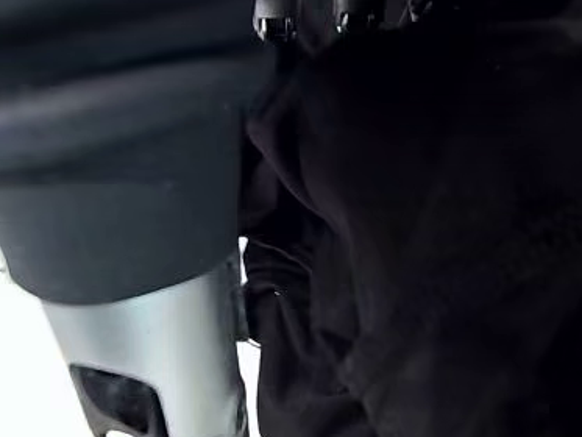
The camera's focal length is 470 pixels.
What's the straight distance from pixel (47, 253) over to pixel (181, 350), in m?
Around 0.024 m.

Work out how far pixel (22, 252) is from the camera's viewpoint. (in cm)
I'd say 6.1 cm.

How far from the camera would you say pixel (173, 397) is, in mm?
Roughly 75 mm.

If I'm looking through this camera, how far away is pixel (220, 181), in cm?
6.3 cm from the camera.

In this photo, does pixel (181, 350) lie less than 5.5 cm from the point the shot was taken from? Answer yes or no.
no

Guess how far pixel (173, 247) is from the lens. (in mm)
63 mm.

